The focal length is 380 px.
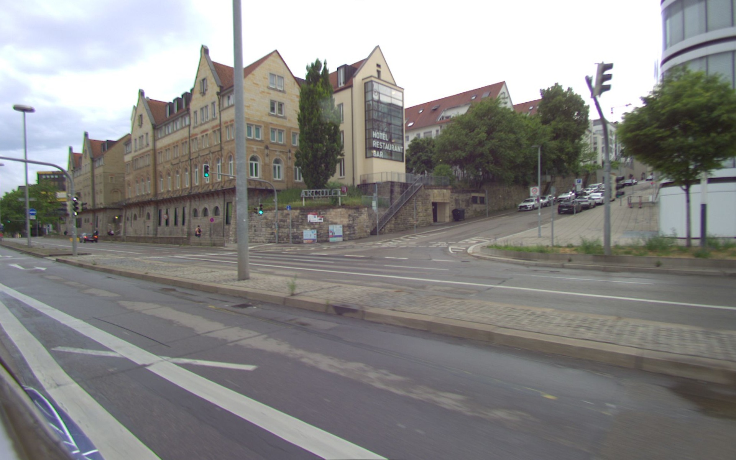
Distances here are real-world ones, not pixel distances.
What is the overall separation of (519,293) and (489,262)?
28.4ft

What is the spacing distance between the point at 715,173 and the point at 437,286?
38.0 feet

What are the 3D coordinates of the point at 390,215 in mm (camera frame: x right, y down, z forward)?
(2770, -1219, 37163)

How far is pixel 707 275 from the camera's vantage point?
469 inches

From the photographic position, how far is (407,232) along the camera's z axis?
36.8m

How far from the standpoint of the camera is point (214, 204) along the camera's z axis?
1667 inches

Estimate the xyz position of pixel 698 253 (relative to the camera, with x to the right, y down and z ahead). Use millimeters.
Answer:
(11512, 813, 13098)

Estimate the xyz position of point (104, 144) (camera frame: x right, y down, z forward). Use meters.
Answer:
(-53.39, -17.01, 79.21)

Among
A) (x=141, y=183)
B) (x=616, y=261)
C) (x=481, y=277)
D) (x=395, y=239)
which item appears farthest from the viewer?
(x=141, y=183)

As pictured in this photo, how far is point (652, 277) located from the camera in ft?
38.5

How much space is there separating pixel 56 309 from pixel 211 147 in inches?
1516

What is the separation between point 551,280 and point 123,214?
86253 mm

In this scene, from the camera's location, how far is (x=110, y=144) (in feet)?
254

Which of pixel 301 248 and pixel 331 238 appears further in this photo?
pixel 331 238

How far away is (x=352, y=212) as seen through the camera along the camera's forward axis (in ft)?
108

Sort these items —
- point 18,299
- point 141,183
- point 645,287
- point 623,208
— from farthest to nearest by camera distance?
point 141,183 → point 623,208 → point 645,287 → point 18,299

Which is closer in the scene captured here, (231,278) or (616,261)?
(231,278)

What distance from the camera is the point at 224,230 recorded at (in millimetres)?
40600

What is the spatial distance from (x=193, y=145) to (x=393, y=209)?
2651 centimetres

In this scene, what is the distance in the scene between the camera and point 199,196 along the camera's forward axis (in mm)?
45012

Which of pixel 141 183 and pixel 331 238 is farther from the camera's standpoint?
pixel 141 183

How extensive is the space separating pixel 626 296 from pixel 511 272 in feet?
16.0

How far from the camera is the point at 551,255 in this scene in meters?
15.7
